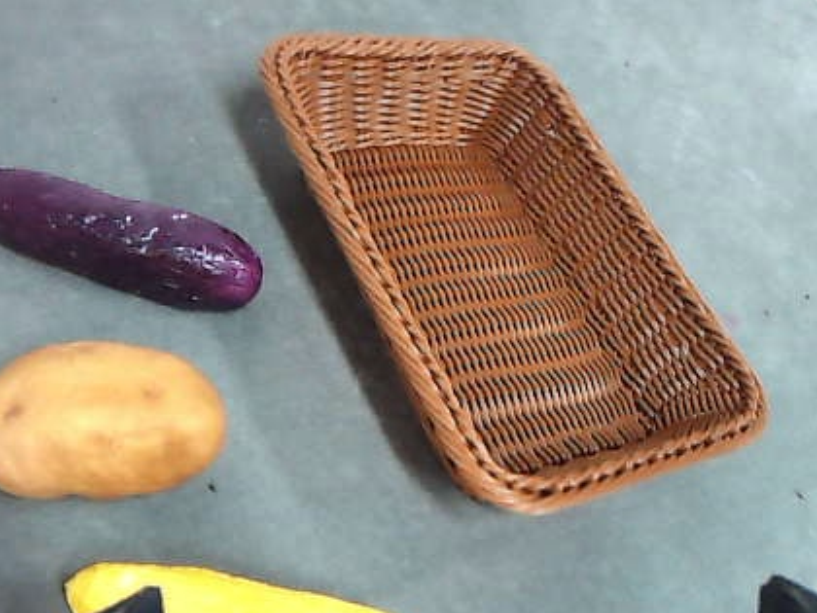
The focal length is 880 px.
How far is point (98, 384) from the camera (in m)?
0.335
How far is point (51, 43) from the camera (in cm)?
49.5
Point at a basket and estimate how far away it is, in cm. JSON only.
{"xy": [570, 370], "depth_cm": 50.6}
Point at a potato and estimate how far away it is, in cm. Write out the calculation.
Pixel: (82, 419)
Edges: (96, 341), (96, 497)
Apparent size = 497 - 341 = 156 px
Physical size ≈ 6.1 cm
Depth = focal length × physical size / apparent size = 880 × 6.1 / 156 = 34.4 cm
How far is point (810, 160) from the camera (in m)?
0.769
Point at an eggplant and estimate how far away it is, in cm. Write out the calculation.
Pixel: (168, 255)
Edges: (58, 266), (81, 185)
Apparent size = √((81 - 58)² + (266 - 185)²) = 84 px
Physical size ≈ 3.8 cm
Depth = focal length × physical size / apparent size = 880 × 3.8 / 84 = 39.8 cm
